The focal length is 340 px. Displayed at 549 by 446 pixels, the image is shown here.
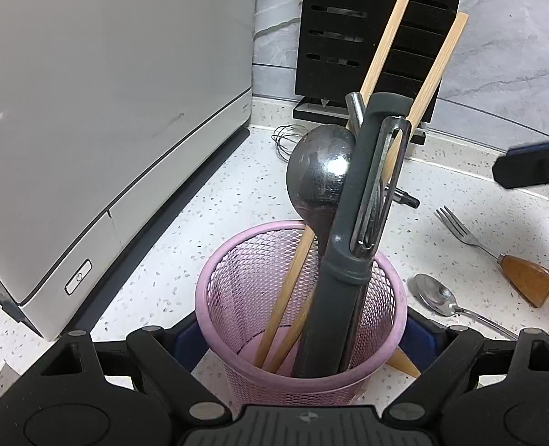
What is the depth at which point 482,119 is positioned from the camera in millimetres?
358

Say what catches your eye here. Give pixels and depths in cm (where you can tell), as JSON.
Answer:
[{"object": "steel ladle", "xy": [320, 168], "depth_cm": 14.1}, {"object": "speckled white counter", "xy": [197, 219], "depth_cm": 31.2}, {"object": "black slotted knife block", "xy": [380, 18]}, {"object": "grey appliance", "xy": [79, 109], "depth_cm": 16.7}, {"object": "pink mesh utensil cup", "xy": [261, 255]}, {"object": "steel spoon", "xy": [439, 296], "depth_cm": 24.1}]

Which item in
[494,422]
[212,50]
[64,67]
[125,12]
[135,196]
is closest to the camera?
[494,422]

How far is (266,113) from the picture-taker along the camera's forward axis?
0.443m

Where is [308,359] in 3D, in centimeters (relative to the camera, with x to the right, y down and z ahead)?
(1.2, 5.2, 12.3)

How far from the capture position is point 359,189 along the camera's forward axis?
0.124 metres

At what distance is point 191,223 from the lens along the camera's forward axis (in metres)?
0.308

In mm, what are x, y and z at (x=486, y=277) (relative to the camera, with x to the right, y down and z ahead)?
(193, 49, 265)

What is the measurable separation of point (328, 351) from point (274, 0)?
0.393 meters

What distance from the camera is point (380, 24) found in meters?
0.295

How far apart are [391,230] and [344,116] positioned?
0.490 feet

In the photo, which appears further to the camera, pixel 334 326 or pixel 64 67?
pixel 64 67

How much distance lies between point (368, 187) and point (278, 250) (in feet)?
0.190

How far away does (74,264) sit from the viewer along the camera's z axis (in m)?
0.196

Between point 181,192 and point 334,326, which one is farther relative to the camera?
point 181,192

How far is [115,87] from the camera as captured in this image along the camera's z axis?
19.1cm

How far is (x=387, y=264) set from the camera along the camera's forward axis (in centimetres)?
14.4
